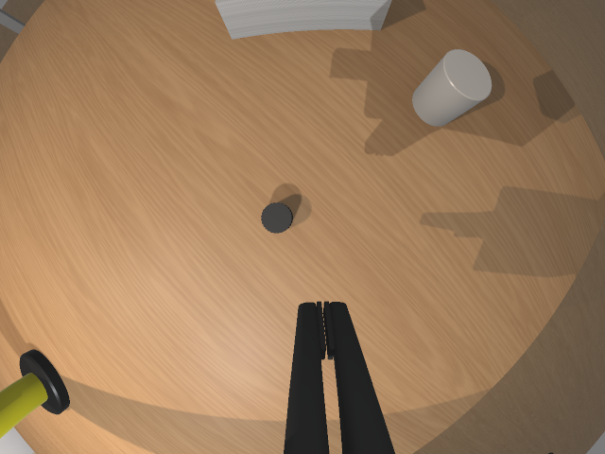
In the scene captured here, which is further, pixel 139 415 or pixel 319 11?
pixel 139 415

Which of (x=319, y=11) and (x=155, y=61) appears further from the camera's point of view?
(x=155, y=61)

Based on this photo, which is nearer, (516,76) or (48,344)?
(516,76)

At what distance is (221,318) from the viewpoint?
0.187m

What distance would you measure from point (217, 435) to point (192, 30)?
0.365 metres

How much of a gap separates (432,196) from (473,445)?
6.109 ft

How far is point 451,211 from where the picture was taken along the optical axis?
0.590 feet

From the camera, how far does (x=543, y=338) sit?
100.2 cm

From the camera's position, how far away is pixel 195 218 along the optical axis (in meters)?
0.184

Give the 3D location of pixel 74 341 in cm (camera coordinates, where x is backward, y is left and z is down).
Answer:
(-19.4, 23.7, 12.0)

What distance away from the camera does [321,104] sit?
7.03 inches

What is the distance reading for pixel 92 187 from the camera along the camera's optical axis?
185mm

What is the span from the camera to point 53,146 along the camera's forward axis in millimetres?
185

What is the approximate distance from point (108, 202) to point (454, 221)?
27.5cm

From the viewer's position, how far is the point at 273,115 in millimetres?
180

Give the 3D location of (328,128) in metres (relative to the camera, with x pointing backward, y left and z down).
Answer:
(-0.179, -0.018, -0.068)

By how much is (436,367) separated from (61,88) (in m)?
0.454
